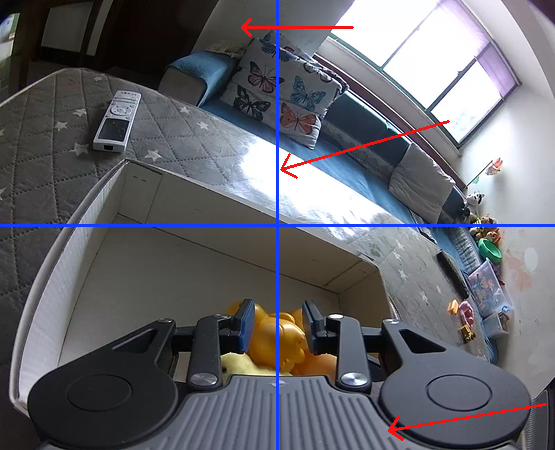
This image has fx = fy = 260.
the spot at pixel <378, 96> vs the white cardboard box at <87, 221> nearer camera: white cardboard box at <87, 221>
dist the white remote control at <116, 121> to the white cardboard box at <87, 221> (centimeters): 22
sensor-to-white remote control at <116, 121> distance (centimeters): 26
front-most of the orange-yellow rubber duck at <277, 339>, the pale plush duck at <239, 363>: pale plush duck
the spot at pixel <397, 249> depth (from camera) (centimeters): 49
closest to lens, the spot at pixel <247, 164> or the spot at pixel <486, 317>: spot at pixel <247, 164>
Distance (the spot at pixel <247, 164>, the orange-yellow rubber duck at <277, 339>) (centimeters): 28
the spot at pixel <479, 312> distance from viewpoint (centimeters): 145
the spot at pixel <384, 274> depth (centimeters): 41
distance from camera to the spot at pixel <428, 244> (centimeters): 63
